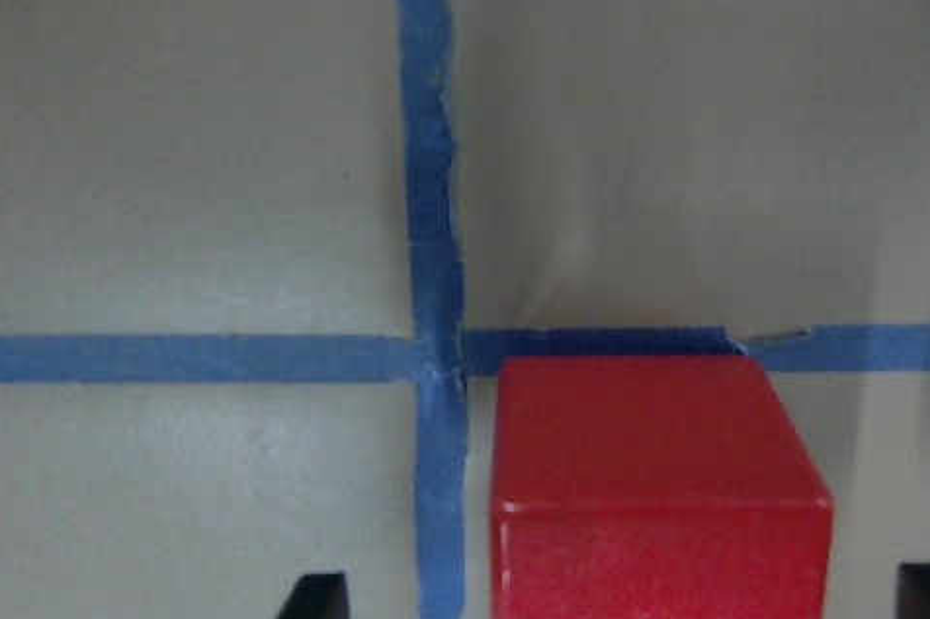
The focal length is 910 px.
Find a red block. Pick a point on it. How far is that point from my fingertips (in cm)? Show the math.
Where the fingertips would meet: pixel (615, 588), depth ≈ 16.0 cm
Red block: pixel (665, 506), depth ≈ 12.9 cm
Forward = object depth - fingertip depth = 12.9 - 16.0 = -3.1 cm
Right of the fingertips ≈ 0.5 cm
Down from the fingertips ≈ -2.3 cm
Straight-line distance = √(forward² + right² + down²) = √((-3.1)² + 0.5² + (-2.3)²) = 3.9 cm
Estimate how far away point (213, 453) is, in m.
0.178
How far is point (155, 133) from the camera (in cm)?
15.9
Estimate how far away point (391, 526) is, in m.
0.184
